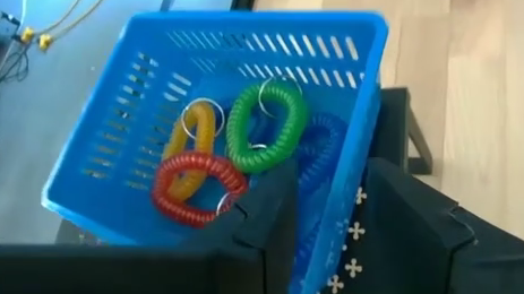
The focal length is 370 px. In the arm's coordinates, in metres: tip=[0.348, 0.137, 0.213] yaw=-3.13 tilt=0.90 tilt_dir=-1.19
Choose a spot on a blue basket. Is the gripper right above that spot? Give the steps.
Blue basket: at (126, 130)
Spot straight below the gripper: (427, 250)
Error right in the image ~ -0.137 m
Error up in the image ~ 0.055 m
Image right, in the arm's axes = (cos(yaw), sin(yaw)) = (cos(-3.13), sin(-3.13)) = (-1.000, -0.012)
Image up, in the arm's axes = (-sin(yaw), cos(yaw)) = (0.012, -1.000)
Move = error right * image right + error up * image up = -0.137 * (-1.000, -0.012) + 0.055 * (0.012, -1.000) = (0.138, -0.053) m
Goal = tip + move = (0.348, 0.137) + (0.138, -0.053) = (0.486, 0.084) m
Length of the move = sqrt(0.138**2 + (-0.053)**2) = 0.148 m
Lined up (within 0.02 m)? 0.148 >= 0.02, so no
